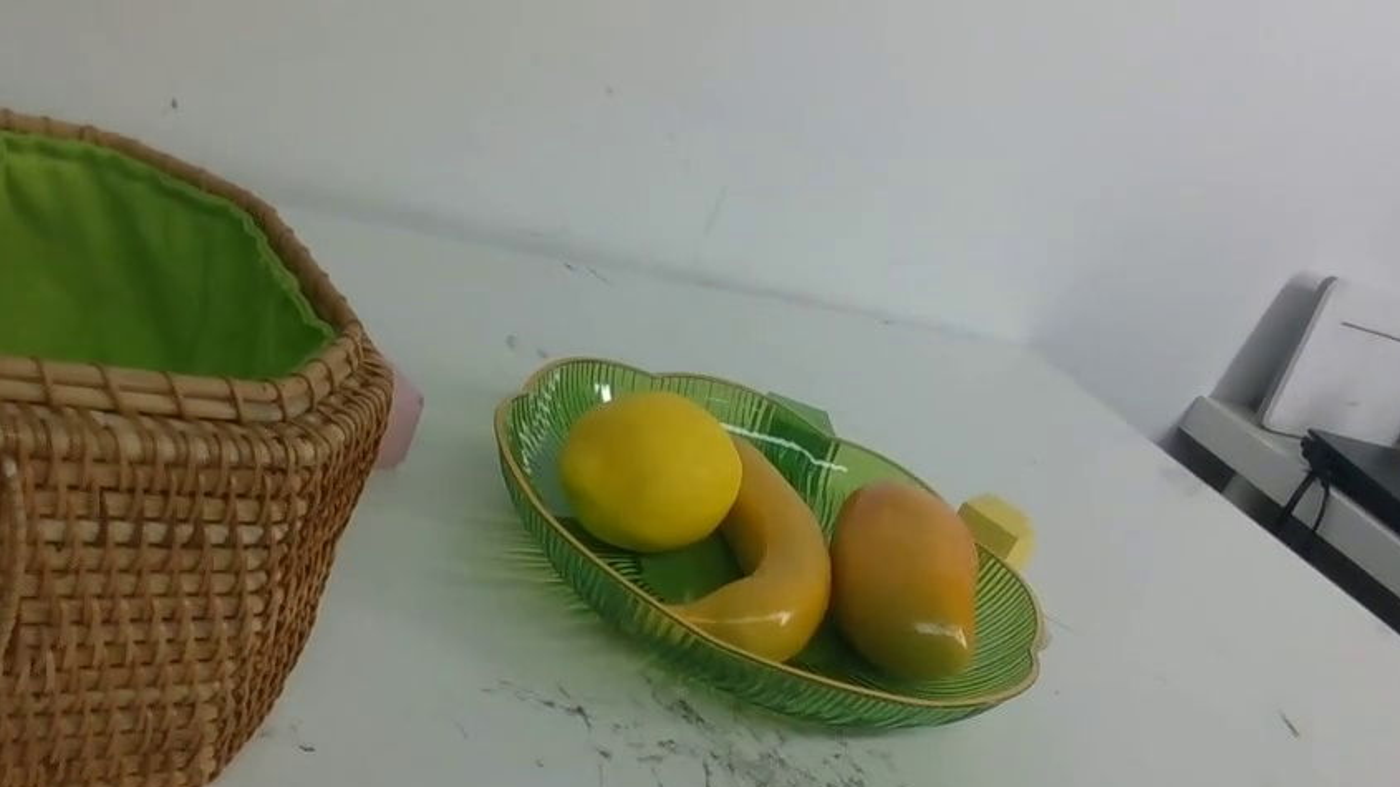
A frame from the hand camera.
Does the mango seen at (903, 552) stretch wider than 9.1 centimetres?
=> no
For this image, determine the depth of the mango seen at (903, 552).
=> Around 59 centimetres.
